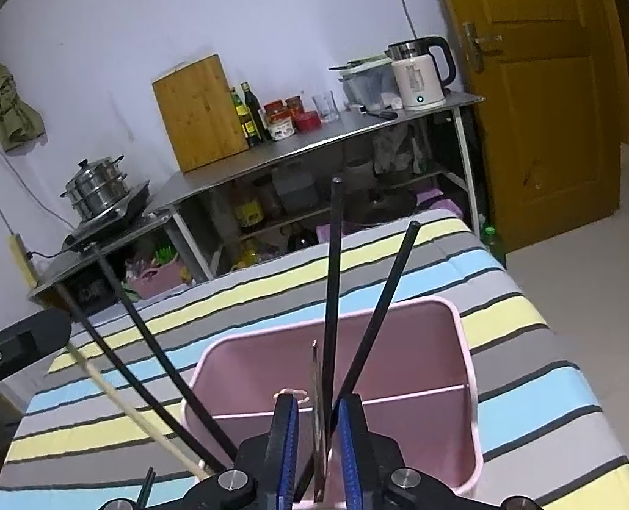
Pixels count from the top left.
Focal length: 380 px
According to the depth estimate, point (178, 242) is 124.3 cm from the camera.
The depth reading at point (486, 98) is 120.3 cm.
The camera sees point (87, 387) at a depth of 47.4 cm.
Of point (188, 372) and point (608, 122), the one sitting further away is point (608, 122).
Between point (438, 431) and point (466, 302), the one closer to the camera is point (438, 431).
